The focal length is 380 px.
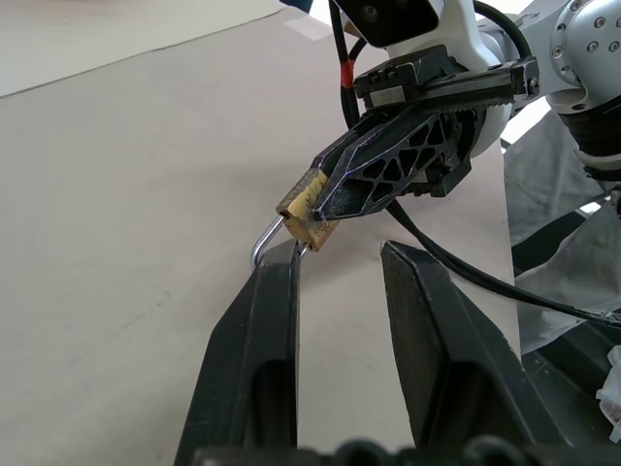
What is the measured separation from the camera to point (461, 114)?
6.69 inches

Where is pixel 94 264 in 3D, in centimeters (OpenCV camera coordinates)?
(-10.5, 1.4, 18.5)

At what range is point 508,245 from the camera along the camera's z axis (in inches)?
12.39

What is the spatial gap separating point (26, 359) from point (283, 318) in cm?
13.8

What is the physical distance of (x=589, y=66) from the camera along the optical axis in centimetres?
21.5

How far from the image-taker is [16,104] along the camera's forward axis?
9.78 inches

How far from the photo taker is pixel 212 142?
0.286 meters

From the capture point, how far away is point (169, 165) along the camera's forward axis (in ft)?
0.826

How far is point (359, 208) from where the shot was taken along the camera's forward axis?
5.46 inches

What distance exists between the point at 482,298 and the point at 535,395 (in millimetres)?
217

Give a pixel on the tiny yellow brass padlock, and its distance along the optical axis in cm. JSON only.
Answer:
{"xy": [307, 210], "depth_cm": 13.3}

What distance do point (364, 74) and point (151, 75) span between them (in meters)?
0.231

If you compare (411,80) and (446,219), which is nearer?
(411,80)

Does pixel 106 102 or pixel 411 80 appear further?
pixel 106 102

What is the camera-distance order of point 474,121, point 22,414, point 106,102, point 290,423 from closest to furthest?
point 290,423, point 22,414, point 474,121, point 106,102

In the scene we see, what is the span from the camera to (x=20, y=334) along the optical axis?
0.502 ft

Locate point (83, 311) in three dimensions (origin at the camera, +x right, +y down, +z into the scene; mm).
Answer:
(-100, 34, 168)

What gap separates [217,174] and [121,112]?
0.297 feet
